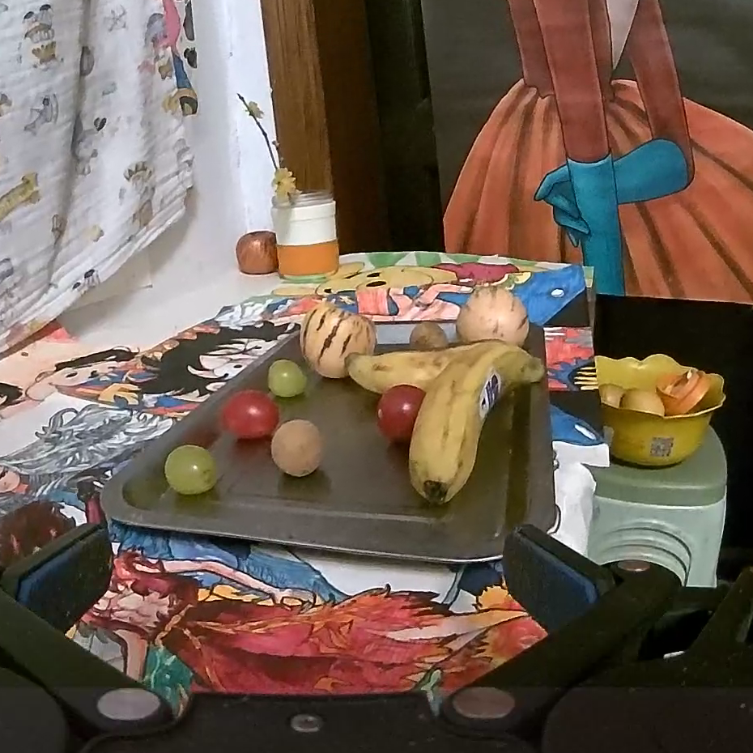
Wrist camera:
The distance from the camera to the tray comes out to 26.8 cm.
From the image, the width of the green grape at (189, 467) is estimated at 2.6 cm.
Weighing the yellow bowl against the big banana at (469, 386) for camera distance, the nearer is the big banana.
